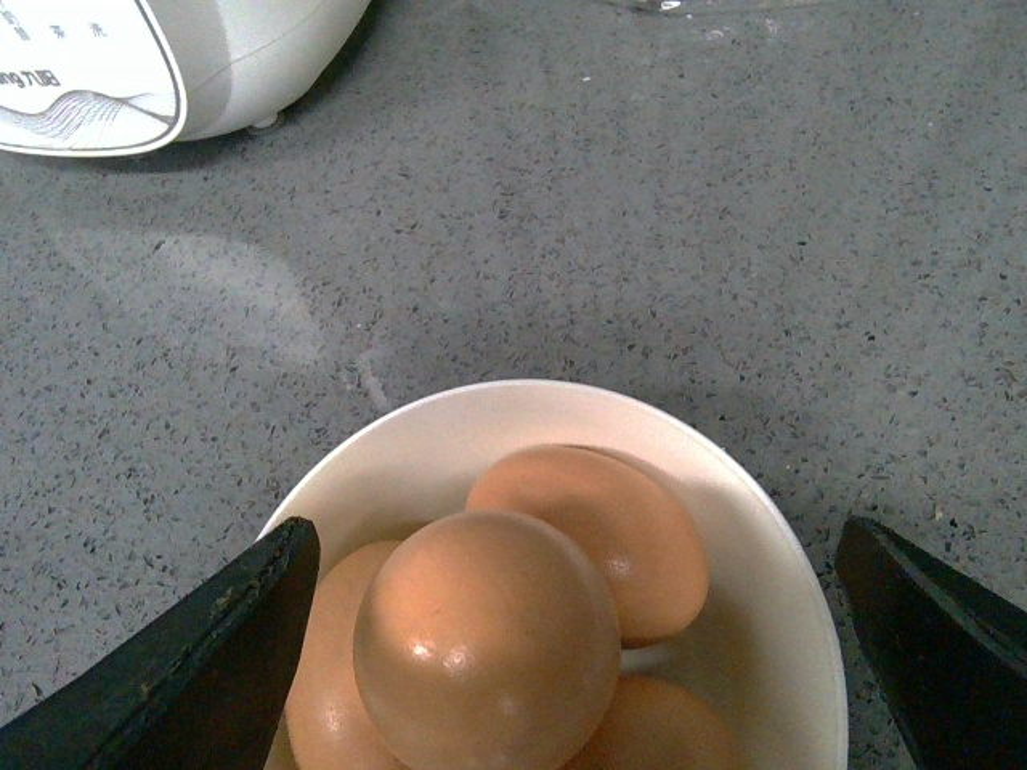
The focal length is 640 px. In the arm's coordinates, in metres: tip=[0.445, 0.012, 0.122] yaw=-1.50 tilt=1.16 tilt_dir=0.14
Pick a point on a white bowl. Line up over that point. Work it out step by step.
White bowl: at (771, 610)
Where the gripper would land: (565, 536)
Error right in the picture ~ 0.036 m
Error up in the picture ~ -0.003 m
Picture right, in the arm's axes = (cos(yaw), sin(yaw)) = (cos(-1.50), sin(-1.50)) = (0.071, -0.997)
Picture up, in the arm's axes = (-sin(yaw), cos(yaw)) = (0.997, 0.071)
Move = error right * picture right + error up * picture up = 0.036 * (0.071, -0.997) + (-0.003) * (0.997, 0.071) = (0.000, -0.036) m
New position = tip + move = (0.445, 0.012) + (0.000, -0.036) = (0.445, -0.024) m
Distance to move = sqrt(0.000**2 + (-0.036)**2) = 0.036 m
Already lined up (within 0.02 m)? 0.036 >= 0.02, so no
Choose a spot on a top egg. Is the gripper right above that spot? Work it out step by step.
Top egg: at (483, 644)
Where the gripper would land: (565, 536)
Error right in the picture ~ -0.010 m
Error up in the picture ~ -0.018 m
Picture right, in the arm's axes = (cos(yaw), sin(yaw)) = (cos(-1.50), sin(-1.50)) = (0.071, -0.997)
Picture up, in the arm's axes = (-sin(yaw), cos(yaw)) = (0.997, 0.071)
Move = error right * picture right + error up * picture up = -0.010 * (0.071, -0.997) + (-0.018) * (0.997, 0.071) = (-0.019, 0.009) m
New position = tip + move = (0.445, 0.012) + (-0.019, 0.009) = (0.426, 0.021) m
Distance to move = sqrt((-0.019)**2 + 0.009**2) = 0.021 m
Lined up (within 0.02 m)? 0.021 >= 0.02, so no
